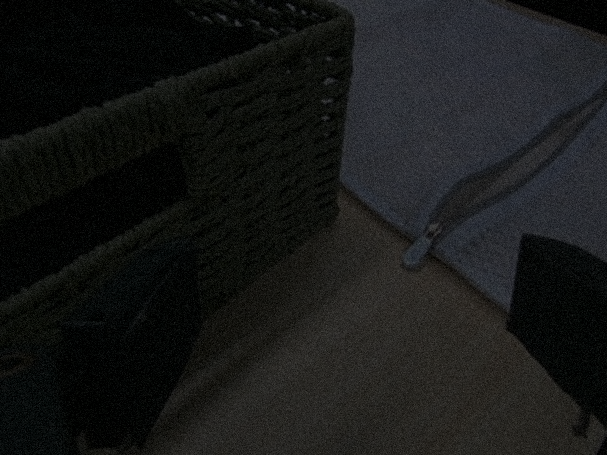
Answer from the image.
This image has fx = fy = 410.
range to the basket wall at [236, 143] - 16 cm.
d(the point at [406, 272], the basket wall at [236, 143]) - 12 cm.
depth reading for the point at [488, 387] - 19 cm.
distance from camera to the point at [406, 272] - 23 cm.
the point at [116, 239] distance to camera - 15 cm.
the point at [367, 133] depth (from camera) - 31 cm.
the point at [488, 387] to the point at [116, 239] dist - 17 cm.
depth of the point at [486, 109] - 34 cm.
